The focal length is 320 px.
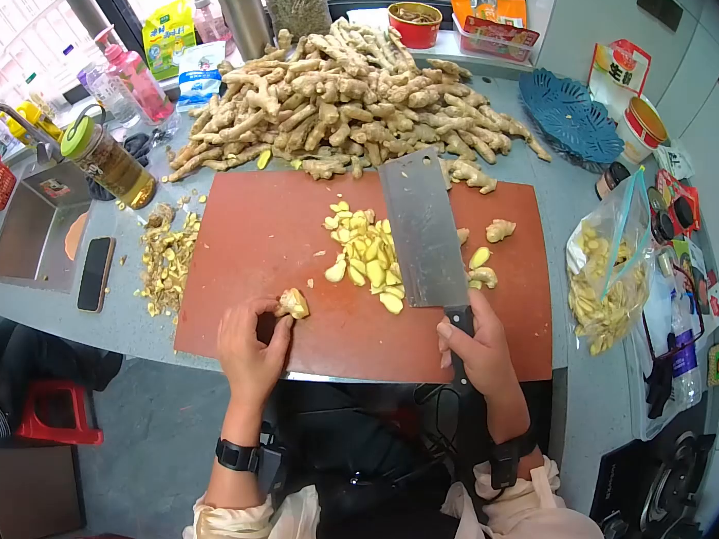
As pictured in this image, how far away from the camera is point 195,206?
46.9 centimetres

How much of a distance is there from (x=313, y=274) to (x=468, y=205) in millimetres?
246

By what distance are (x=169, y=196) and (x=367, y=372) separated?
45.4 centimetres

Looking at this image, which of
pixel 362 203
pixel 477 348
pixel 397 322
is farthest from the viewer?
pixel 362 203

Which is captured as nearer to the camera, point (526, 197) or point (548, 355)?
point (548, 355)

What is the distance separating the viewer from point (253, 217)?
446 millimetres

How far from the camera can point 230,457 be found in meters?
0.316

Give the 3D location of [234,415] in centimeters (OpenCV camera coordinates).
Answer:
(-14.7, 18.2, 33.6)

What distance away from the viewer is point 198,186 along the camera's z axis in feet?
1.599

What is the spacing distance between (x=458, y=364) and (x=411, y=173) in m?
0.224

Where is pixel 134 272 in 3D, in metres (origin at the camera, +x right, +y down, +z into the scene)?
(-0.382, 0.009, 0.439)

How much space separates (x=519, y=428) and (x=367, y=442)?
27.2 centimetres

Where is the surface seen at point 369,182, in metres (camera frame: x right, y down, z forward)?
(0.017, -0.130, 0.461)

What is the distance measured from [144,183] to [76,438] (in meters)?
1.445

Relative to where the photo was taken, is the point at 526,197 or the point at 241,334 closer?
the point at 241,334

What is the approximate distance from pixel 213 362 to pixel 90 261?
13.26 inches

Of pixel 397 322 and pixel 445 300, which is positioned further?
pixel 397 322

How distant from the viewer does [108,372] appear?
1.086 m

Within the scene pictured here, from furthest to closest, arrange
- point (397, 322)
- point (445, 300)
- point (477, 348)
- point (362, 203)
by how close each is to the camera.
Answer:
point (362, 203)
point (397, 322)
point (445, 300)
point (477, 348)

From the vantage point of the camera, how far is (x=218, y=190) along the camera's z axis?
466 millimetres

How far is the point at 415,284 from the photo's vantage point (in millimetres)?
373

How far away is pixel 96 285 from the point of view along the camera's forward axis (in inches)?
16.40

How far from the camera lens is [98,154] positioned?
34.4 cm
